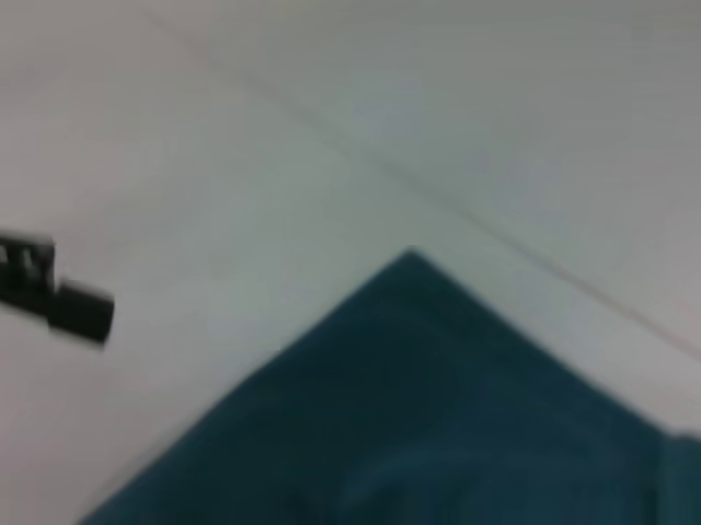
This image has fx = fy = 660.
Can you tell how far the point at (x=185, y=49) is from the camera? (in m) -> 0.57 meters.
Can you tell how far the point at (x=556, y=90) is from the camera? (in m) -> 0.53 meters.
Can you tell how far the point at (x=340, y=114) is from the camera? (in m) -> 0.51 meters.
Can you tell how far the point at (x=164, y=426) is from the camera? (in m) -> 0.33 meters.
